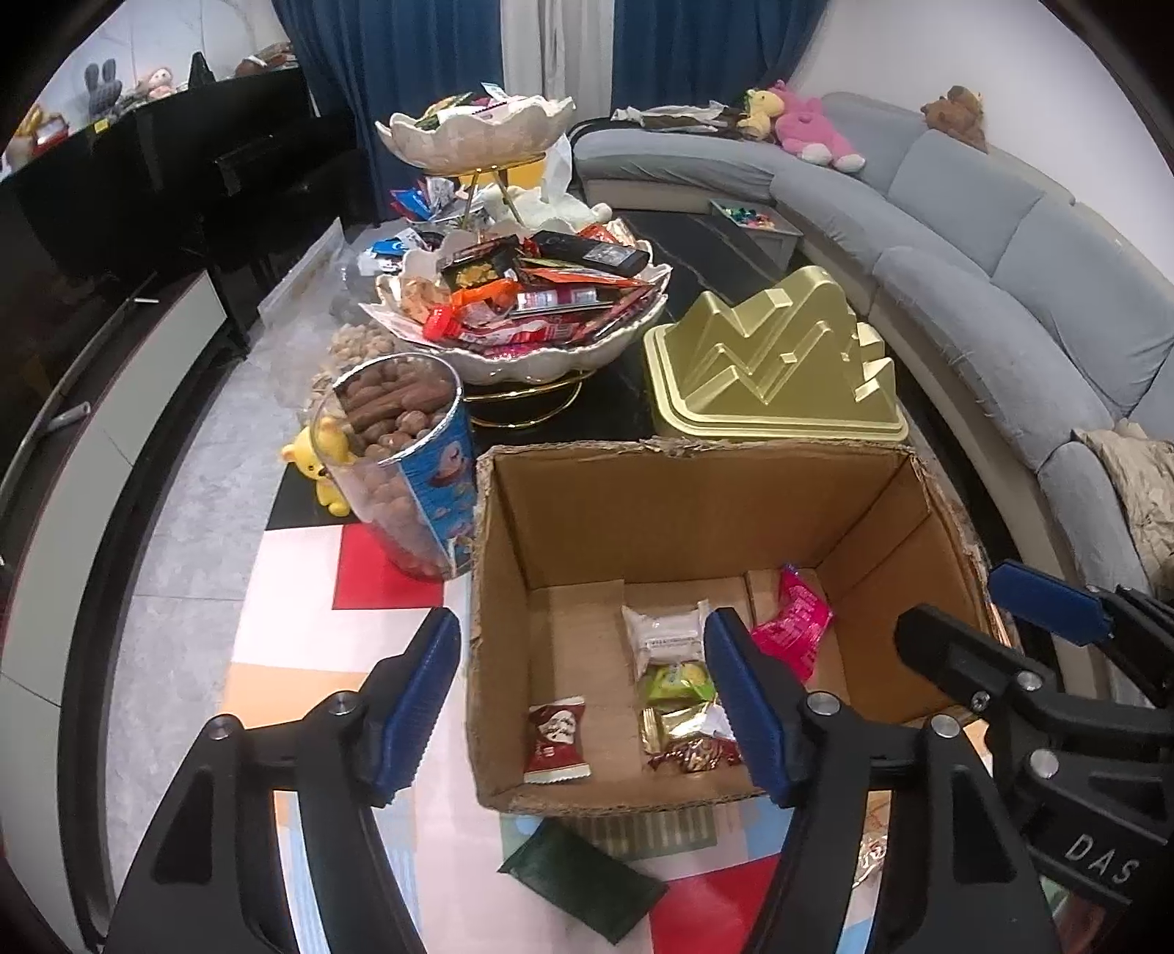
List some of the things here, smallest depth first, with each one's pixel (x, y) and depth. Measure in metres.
- red candy packet: [555, 756], 0.216 m
- pink candy wrapper: [793, 637], 0.255 m
- cardboard box: [569, 536], 0.256 m
- gold plastic box: [793, 359], 0.261 m
- green candy packet: [689, 682], 0.265 m
- white candy packet: [678, 638], 0.268 m
- clear plastic jar: [392, 433], 0.297 m
- yellow toy figurine: [300, 452], 0.314 m

